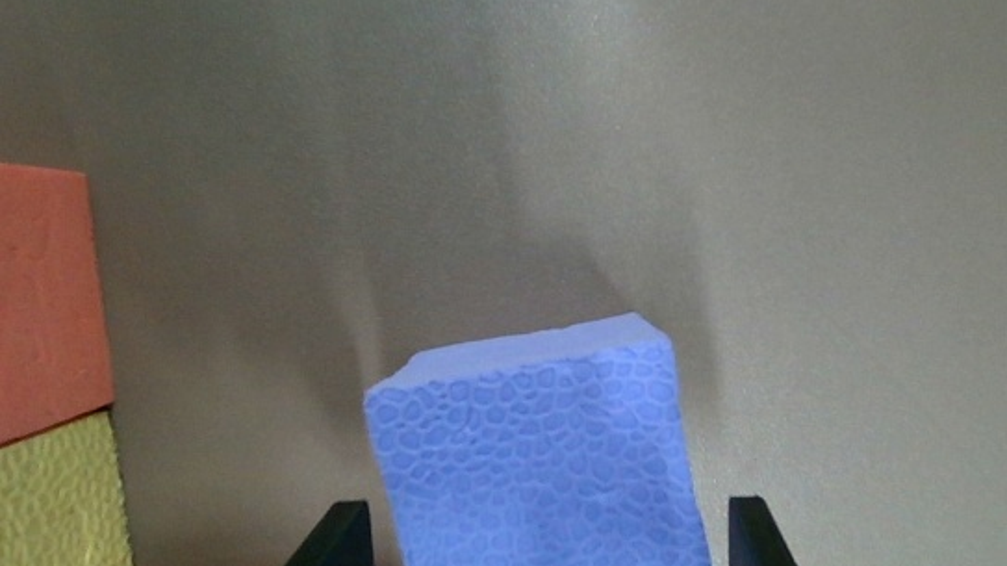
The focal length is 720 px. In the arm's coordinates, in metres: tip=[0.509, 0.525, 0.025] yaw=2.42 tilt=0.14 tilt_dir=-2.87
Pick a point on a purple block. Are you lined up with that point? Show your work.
Purple block: pixel (544, 524)
Where the gripper would land: (550, 516)
Gap right in the image ~ -0.001 m
Gap up in the image ~ 0.011 m
Image right, in the arm's axes = (cos(yaw), sin(yaw)) = (cos(2.42), sin(2.42)) = (-0.751, 0.661)
Image up, in the arm's axes = (-sin(yaw), cos(yaw)) = (-0.661, -0.751)
Move = gap right * image right + gap up * image up = -0.001 * (-0.751, 0.661) + 0.011 * (-0.661, -0.751) = (-0.007, -0.009) m
Goal = tip + move = (0.509, 0.525) + (-0.007, -0.009) = (0.502, 0.516) m
Distance to move = sqrt((-0.007)**2 + (-0.009)**2) = 0.011 m
Lined up (within 0.02 m)? 0.011 < 0.02, so yes
